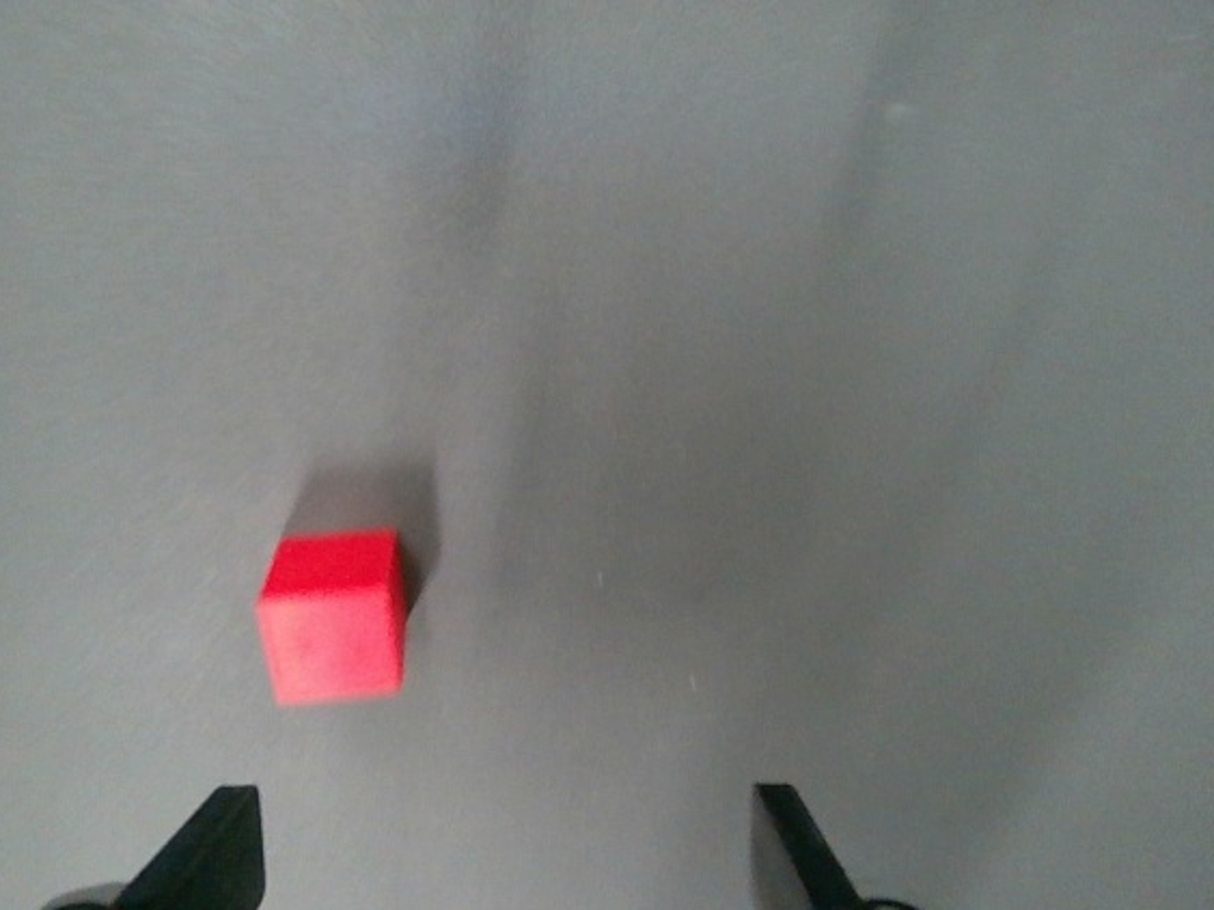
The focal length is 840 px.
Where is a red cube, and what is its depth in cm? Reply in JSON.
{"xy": [330, 604], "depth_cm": 22.3}
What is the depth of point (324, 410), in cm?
23.8
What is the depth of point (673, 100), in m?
0.210
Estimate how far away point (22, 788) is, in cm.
28.6
